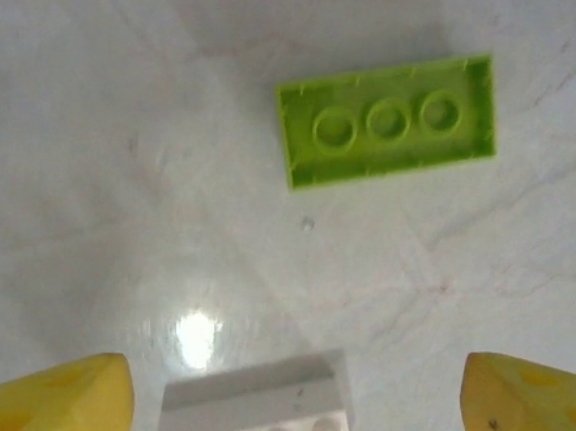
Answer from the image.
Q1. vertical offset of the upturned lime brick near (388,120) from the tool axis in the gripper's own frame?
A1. Up by 0.9 inches

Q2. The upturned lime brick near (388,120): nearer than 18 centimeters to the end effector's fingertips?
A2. Yes

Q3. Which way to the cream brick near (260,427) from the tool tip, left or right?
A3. Left

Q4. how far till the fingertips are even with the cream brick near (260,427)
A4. 1.8 inches

